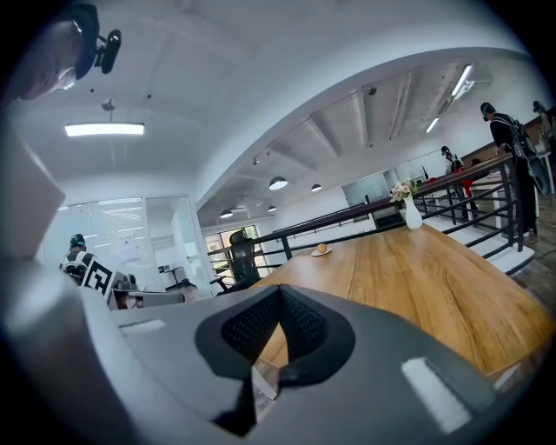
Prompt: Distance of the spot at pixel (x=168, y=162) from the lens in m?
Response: 2.41 meters

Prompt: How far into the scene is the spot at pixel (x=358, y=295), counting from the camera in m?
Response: 0.34 meters

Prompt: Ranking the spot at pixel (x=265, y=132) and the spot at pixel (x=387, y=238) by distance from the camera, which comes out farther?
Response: the spot at pixel (x=265, y=132)

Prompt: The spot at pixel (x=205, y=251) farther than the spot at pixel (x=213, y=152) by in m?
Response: 0.43 meters

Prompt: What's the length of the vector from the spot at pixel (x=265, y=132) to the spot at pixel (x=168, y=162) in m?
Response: 2.72 meters

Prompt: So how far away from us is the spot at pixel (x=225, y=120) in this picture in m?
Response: 1.89 meters

